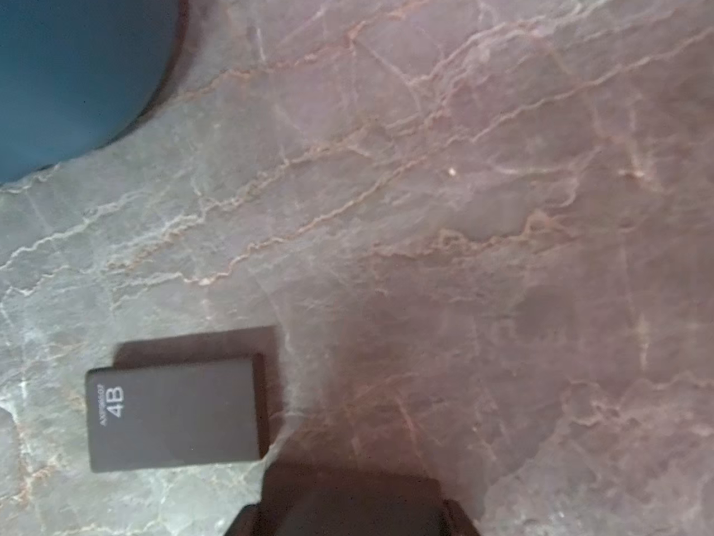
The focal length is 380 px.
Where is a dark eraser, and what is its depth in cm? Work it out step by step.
Position in the image: (169, 414)
Endpoints: (87, 420), (266, 407)
Apparent size = √((266 - 87)² + (420 - 407)²) = 179 px
Actual size ≈ 4.6 cm
Depth = focal length · actual size / apparent size = 380 · 4.6 / 179 = 9.8 cm
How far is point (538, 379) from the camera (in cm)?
9.7
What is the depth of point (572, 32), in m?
0.10
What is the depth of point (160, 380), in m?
0.10
